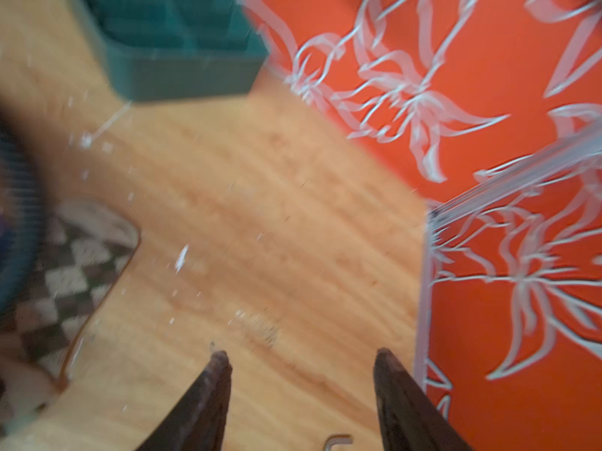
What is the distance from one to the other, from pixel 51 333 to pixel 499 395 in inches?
21.08

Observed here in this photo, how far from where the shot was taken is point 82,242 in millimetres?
264

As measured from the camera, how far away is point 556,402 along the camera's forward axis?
30.7 centimetres

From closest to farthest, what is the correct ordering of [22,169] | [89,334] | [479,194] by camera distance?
[89,334] → [22,169] → [479,194]

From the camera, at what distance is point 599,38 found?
0.351 meters

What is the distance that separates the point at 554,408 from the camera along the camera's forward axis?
30.6 cm

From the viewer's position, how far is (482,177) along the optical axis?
55.4cm

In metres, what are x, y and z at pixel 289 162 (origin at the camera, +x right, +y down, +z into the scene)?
(-0.020, -0.106, 0.448)

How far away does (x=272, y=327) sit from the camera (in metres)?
0.321

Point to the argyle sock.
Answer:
(67, 273)

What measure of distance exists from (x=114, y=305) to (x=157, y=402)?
0.317ft

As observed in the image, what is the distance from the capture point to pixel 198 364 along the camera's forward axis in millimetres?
271

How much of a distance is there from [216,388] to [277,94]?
1.697 feet

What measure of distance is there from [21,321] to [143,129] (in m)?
0.235

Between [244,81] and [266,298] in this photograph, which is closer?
[266,298]

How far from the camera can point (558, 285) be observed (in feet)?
1.208

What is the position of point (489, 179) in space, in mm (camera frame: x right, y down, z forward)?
(418, -95, 552)

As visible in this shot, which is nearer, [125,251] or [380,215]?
[125,251]
